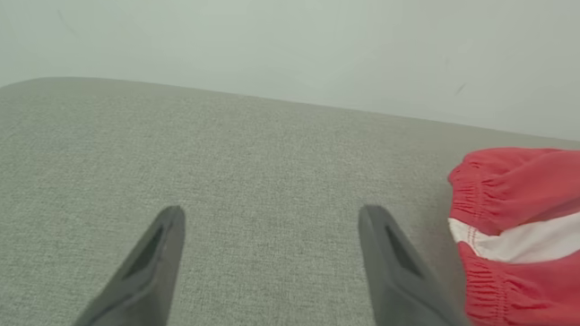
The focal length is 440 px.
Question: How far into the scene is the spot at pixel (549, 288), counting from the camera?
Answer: 0.216 metres

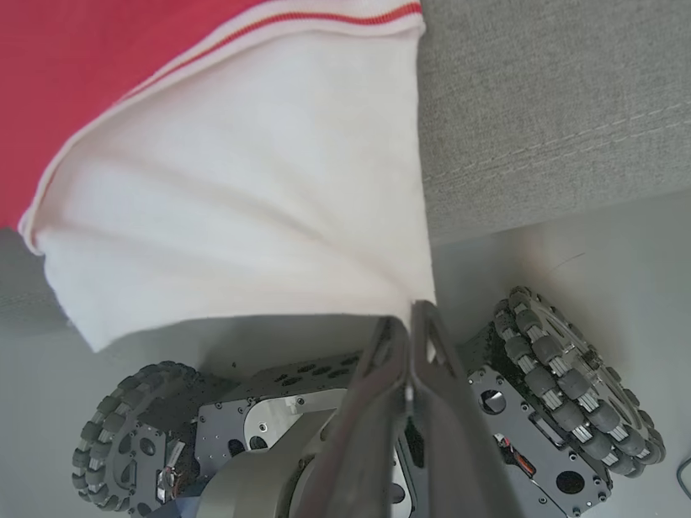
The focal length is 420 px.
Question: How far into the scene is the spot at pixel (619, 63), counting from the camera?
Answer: 0.130 metres

